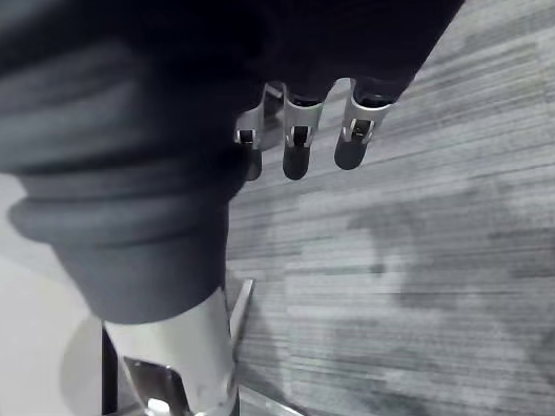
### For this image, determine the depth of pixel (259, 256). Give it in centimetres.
Somewhere near 73.0 centimetres.

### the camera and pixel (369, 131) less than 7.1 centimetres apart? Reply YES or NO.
NO.

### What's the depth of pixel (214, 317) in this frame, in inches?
2.3 inches from the camera.

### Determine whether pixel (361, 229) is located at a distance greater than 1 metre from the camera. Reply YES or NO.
NO.

